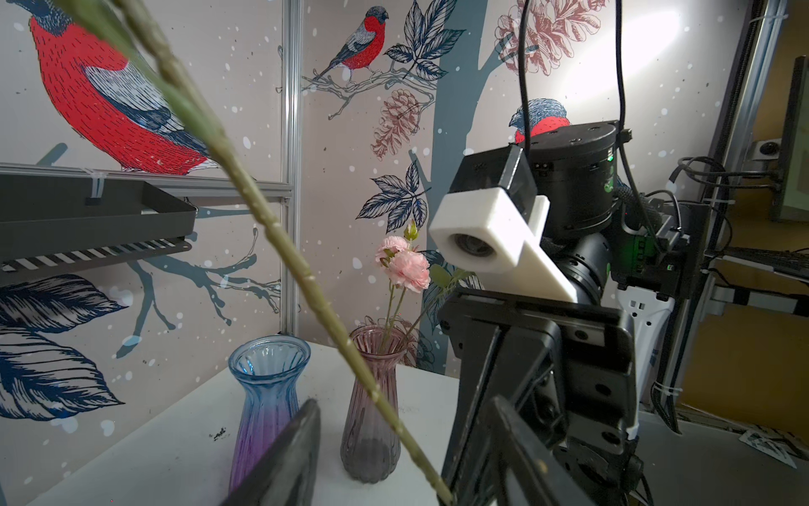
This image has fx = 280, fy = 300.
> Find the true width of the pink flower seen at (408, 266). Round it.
7 centimeters
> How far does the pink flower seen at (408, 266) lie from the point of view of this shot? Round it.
46 centimeters
